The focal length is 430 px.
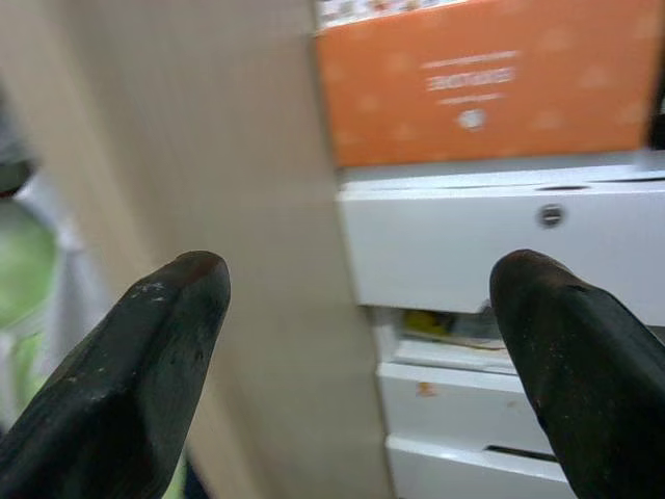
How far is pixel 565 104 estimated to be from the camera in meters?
0.342

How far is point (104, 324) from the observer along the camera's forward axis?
0.218ft

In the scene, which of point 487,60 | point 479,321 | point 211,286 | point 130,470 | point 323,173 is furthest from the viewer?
point 479,321

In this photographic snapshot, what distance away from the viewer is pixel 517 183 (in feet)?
1.299

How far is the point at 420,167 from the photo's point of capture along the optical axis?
1.374ft

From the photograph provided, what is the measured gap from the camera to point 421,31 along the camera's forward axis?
1.134 feet

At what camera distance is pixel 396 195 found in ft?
1.381

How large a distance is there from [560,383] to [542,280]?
0.064ft

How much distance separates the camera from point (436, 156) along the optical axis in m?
0.403

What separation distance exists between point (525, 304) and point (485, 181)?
13.26 inches

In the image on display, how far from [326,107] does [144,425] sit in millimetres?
384

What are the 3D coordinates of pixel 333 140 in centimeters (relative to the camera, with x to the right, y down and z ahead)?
(-0.3, -10.8, 42.9)

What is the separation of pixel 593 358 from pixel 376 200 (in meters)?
0.368

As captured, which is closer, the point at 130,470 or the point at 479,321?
the point at 130,470

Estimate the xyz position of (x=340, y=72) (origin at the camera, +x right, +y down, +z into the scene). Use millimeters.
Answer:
(4, -159, 383)

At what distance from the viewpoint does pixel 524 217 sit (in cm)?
38.8

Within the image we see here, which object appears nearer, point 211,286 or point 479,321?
point 211,286

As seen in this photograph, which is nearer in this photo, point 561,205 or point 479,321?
point 561,205

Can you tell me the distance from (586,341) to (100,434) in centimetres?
7.1

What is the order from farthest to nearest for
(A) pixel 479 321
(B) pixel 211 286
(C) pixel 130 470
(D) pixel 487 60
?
(A) pixel 479 321
(D) pixel 487 60
(B) pixel 211 286
(C) pixel 130 470

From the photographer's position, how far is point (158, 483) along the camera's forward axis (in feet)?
0.224

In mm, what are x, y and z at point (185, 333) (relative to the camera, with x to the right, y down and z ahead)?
(-26, 14, 72)

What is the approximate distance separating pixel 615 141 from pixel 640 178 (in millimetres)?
40
